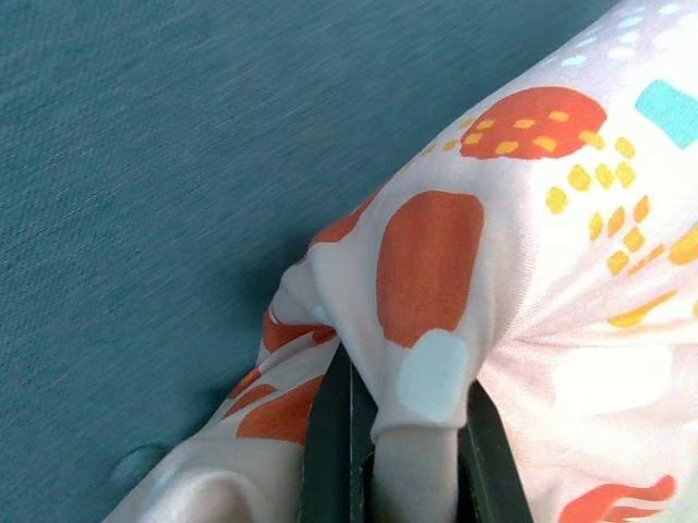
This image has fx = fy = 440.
> How far does pixel x=128, y=148 lie from the point of view of this shot (centimetres)? Digits only.
15.3
> Tell me the distance from the viewpoint to pixel x=269, y=253. [centimetres] Digits only.
22.2
> depth from camera for pixel x=228, y=309
[centimetres] Digits only.
22.1
> Roughly how much farther back than pixel x=519, y=190 is pixel x=194, y=282 (centimetres)? Digits only.
12.6
> Which one is farther, camera-wise: pixel x=464, y=473 or pixel x=622, y=239?
pixel x=622, y=239
> Checking: how far is pixel x=519, y=190 from pixel x=269, y=253 (centimetres)? Digits only.
16.4
